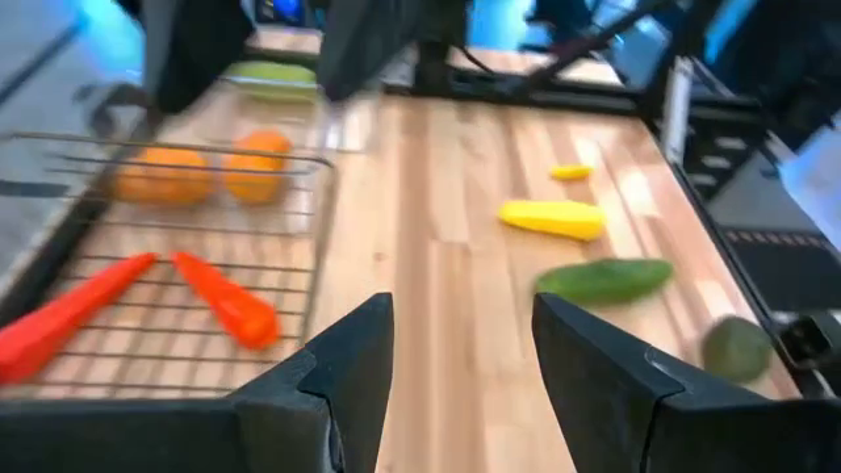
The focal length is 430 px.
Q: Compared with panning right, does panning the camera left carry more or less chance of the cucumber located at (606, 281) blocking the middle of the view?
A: less
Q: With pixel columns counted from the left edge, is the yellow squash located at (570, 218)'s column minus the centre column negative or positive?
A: positive
